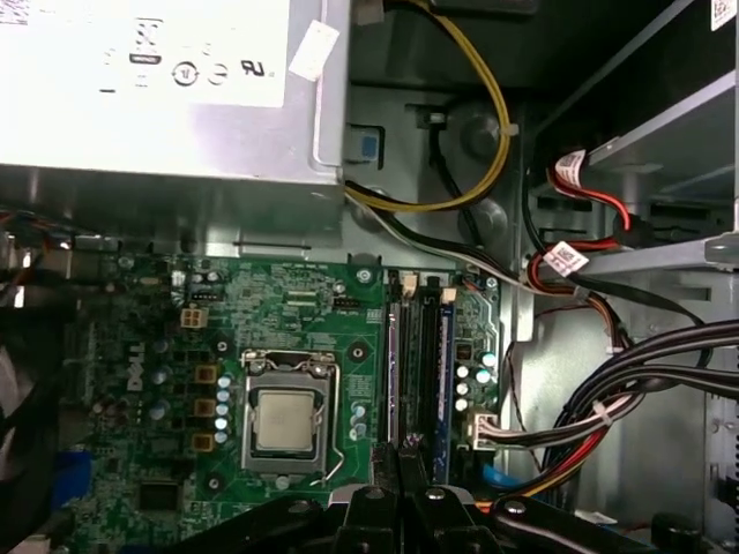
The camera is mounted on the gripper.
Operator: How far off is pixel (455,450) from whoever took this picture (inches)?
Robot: The camera is 9.8 in from pixel (455,450).
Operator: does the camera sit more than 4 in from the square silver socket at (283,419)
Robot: yes
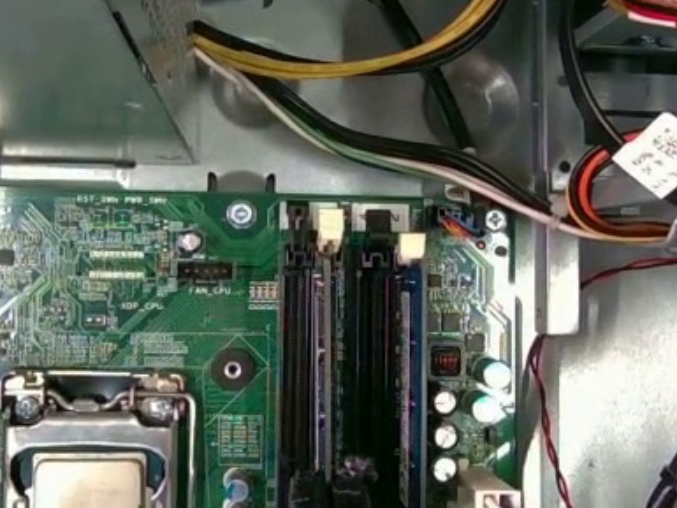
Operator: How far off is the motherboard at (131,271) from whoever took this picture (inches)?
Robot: The camera is 7.5 in from the motherboard at (131,271).
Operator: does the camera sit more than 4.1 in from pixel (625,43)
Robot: yes
